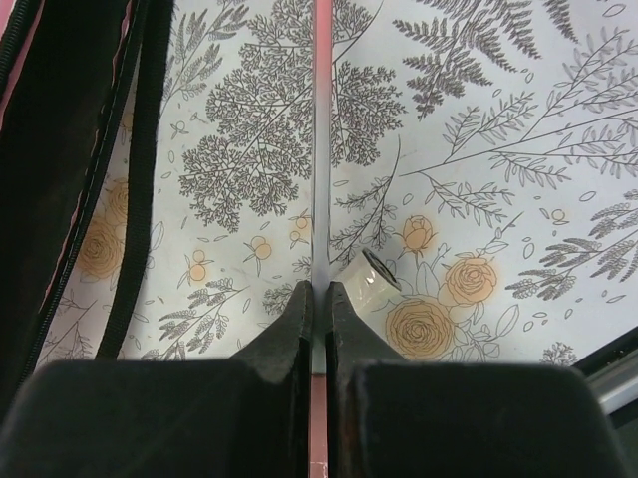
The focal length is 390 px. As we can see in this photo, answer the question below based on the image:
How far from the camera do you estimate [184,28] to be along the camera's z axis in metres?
0.233

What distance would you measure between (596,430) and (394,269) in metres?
0.196

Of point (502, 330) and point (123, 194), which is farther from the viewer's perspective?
point (123, 194)

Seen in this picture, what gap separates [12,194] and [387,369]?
22.8 centimetres

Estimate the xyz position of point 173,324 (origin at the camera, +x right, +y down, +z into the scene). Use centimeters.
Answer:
(-10.0, 5.4, 26.0)

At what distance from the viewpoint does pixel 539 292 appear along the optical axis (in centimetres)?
21.1

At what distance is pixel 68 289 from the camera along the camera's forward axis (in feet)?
0.897

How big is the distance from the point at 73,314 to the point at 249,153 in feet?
0.575

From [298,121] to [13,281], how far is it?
17.7cm

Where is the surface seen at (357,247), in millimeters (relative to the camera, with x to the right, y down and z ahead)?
(20, 2, 229)

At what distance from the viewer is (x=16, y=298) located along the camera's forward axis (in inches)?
8.20

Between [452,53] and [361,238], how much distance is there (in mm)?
111

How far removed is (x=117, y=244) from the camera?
0.261 meters

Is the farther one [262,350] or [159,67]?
[159,67]

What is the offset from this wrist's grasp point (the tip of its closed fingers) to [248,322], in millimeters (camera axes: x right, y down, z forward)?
(-46, 31, 100)

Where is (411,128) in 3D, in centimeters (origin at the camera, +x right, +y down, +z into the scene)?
(4.9, -6.3, 21.4)

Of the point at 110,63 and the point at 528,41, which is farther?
the point at 110,63

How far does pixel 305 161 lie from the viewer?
0.750ft

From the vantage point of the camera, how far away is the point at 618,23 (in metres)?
0.188

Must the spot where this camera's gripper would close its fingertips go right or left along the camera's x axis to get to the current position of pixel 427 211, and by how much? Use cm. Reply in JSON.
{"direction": "right", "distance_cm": 6.0}

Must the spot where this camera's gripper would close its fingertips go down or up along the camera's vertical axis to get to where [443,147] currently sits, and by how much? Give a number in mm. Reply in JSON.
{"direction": "up", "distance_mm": 71}

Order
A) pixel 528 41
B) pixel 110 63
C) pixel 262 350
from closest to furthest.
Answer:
pixel 262 350
pixel 528 41
pixel 110 63

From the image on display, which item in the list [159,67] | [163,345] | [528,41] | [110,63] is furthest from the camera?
[163,345]

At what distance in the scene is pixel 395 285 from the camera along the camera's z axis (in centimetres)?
20.4

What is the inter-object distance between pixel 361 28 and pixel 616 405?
24.9 centimetres

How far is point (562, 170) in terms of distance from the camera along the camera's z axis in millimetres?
201

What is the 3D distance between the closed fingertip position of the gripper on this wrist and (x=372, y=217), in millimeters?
88
